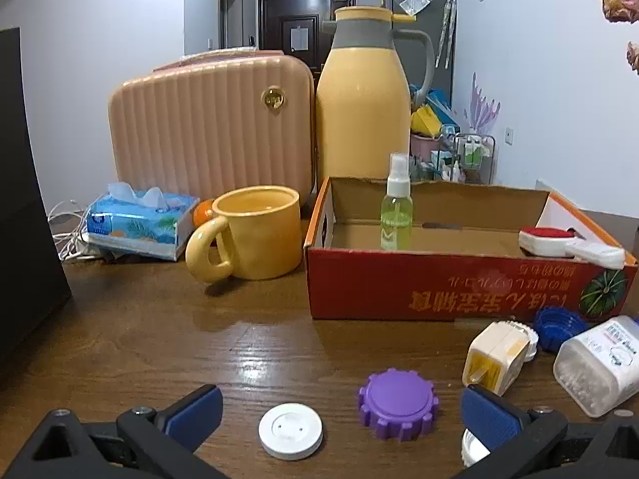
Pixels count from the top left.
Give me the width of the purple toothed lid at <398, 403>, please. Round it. 5 centimetres
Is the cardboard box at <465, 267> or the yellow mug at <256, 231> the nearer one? the cardboard box
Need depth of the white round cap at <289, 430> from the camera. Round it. 22 centimetres
